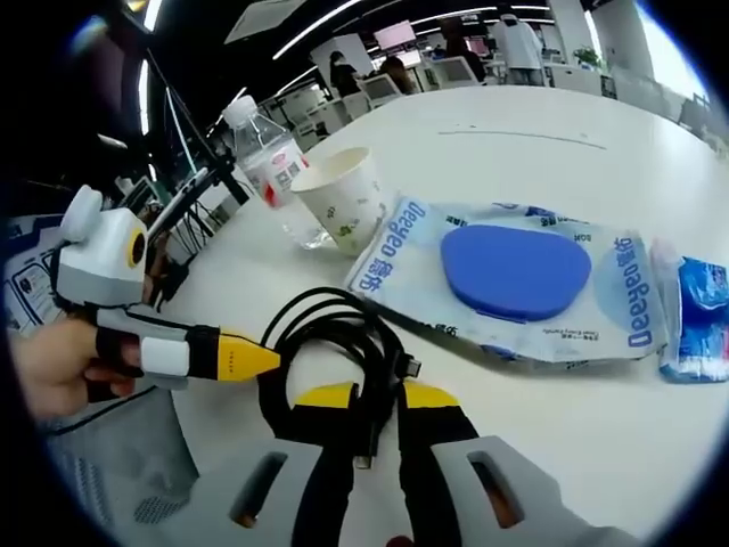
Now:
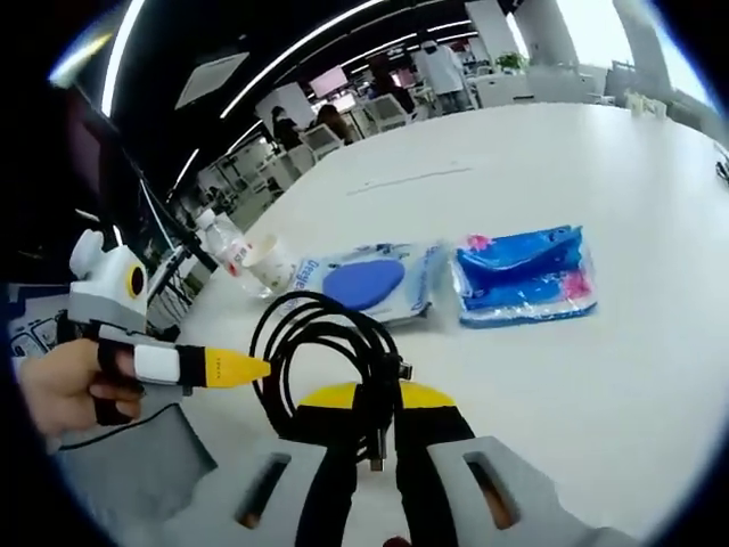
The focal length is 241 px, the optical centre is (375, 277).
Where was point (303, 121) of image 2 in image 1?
[363, 70]
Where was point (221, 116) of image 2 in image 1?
[274, 57]
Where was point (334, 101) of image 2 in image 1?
[399, 56]
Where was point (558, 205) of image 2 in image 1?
out of view
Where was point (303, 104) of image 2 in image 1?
[363, 55]
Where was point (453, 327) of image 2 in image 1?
[649, 375]
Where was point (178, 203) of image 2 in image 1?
[219, 139]
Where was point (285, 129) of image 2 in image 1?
[343, 74]
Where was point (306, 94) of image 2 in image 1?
[367, 47]
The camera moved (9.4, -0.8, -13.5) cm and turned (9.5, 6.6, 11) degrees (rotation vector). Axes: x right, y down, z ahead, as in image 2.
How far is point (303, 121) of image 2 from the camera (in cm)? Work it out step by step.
Same point in image 1: (363, 70)
Lens distortion: too large to triangulate
Depth ≈ 456.7 cm
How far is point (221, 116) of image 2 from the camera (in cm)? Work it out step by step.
Same point in image 1: (274, 57)
Lens distortion: too large to triangulate
Depth ≈ 356.5 cm
